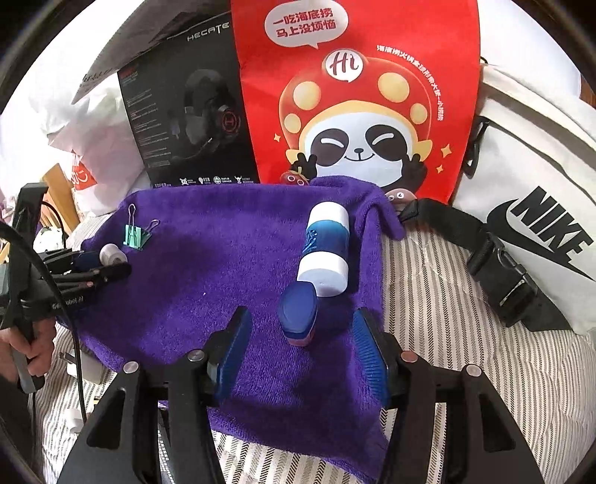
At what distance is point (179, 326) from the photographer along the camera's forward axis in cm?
16.0

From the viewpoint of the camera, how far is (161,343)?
14.9 centimetres

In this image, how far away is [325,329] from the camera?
0.500ft

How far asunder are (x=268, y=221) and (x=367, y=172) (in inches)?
4.44

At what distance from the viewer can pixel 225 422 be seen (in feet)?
0.36

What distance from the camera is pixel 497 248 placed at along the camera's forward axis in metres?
0.14

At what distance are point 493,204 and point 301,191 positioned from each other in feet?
0.65

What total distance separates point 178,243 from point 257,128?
0.494ft

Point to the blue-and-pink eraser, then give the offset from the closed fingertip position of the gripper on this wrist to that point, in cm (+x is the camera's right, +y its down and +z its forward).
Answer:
[299, 314], offset (-0.3, -0.1, -0.2)

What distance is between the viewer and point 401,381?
0.216 ft

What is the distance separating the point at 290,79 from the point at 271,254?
0.547 feet

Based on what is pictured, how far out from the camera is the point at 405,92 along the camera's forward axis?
5.89 inches

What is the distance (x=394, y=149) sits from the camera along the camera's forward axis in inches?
7.57

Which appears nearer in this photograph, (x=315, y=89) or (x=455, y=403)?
(x=455, y=403)

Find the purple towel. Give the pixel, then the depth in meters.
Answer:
(231, 260), 0.204 meters

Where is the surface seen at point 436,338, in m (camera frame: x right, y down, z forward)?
(0.100, 0.065, 0.142)

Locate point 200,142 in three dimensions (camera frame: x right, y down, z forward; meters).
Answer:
(-0.131, -0.142, 0.249)

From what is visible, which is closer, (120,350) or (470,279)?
(120,350)

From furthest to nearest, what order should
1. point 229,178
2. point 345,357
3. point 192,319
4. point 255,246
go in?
1. point 229,178
2. point 255,246
3. point 192,319
4. point 345,357
